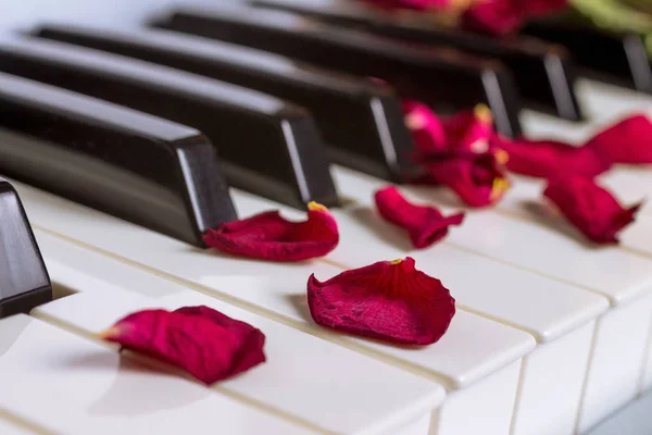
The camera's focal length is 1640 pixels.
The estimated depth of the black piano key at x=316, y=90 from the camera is 0.325 m.
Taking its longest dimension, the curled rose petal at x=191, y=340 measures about 0.022 m.
